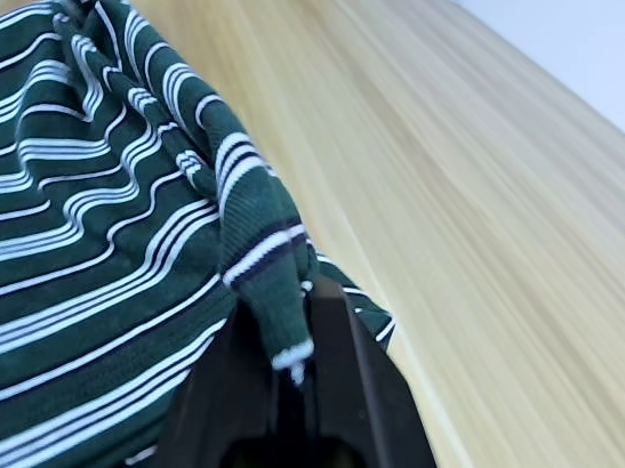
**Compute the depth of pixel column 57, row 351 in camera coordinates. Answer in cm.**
It's 11.3 centimeters away.

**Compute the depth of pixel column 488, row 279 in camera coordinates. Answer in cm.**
It's 24.6 centimeters away.

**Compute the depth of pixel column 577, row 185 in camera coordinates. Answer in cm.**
It's 40.6 centimeters away.

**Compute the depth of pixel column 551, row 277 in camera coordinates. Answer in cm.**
It's 27.2 centimeters away.

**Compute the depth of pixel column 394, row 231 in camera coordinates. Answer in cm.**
It's 24.7 centimeters away.

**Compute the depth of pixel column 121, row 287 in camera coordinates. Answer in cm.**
It's 13.5 centimeters away.

